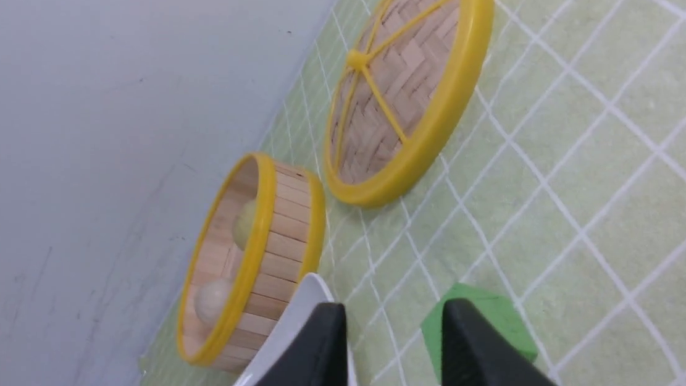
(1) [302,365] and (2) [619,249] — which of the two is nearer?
(1) [302,365]

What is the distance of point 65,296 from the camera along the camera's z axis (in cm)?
101.3

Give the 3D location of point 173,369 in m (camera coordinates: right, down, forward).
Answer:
(-0.256, 0.267, 0.863)

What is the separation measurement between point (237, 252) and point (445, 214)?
0.366 metres

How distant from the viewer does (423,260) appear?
363 mm

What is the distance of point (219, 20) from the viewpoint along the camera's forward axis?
76.4cm

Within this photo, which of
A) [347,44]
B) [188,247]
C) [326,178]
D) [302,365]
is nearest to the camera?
[302,365]

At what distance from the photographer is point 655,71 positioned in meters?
0.246

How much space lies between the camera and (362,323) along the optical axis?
40.7cm

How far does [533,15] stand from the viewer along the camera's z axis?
342 millimetres

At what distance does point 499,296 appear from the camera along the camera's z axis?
0.279m

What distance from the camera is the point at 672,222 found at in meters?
0.216

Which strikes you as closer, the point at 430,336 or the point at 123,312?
the point at 430,336

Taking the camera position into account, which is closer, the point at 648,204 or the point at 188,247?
the point at 648,204

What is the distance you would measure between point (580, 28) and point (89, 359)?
3.637ft

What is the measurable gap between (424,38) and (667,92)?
0.670ft

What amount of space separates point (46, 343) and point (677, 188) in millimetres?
1124

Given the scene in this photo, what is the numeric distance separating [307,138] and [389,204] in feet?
0.869

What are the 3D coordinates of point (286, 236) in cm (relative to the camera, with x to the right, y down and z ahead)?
(-5.1, 4.0, 50.9)

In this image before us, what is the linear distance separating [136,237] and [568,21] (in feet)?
2.721

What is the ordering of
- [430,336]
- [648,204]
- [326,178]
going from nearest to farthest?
[648,204], [430,336], [326,178]

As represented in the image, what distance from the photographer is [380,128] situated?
16.88 inches

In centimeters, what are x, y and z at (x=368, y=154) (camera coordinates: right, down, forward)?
(2.0, -3.1, 44.2)
